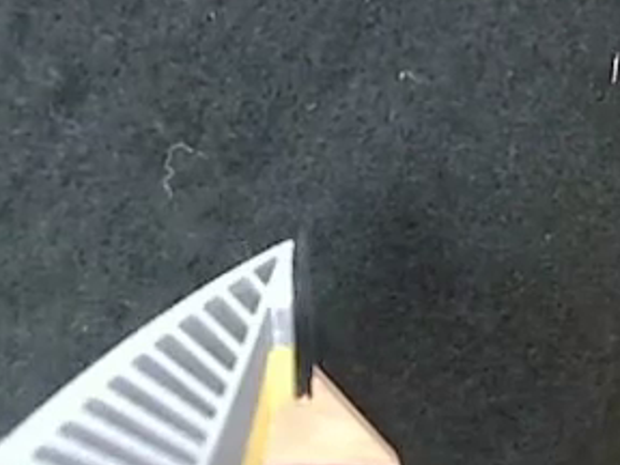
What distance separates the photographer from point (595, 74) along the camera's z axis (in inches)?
5.69

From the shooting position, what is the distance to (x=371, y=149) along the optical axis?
0.474ft

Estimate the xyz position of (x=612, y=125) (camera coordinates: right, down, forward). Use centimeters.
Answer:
(4.6, -1.6, 14.6)

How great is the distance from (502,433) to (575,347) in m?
0.017

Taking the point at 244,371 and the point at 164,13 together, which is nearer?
the point at 244,371

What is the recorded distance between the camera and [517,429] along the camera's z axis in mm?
153

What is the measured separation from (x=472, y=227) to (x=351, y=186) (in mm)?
19

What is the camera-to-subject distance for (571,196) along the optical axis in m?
0.147

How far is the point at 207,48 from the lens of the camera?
141mm

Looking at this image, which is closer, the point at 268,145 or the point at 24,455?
the point at 24,455

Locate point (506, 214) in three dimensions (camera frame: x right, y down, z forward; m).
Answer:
(0.030, -0.003, 0.147)

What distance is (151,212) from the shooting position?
0.472 feet

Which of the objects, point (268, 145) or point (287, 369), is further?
point (268, 145)

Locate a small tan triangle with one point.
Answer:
[328, 438]

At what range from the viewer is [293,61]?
0.465 ft

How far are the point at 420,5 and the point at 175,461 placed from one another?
0.077 metres

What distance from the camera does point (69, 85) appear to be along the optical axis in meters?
0.140

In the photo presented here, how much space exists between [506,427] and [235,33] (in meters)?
0.072
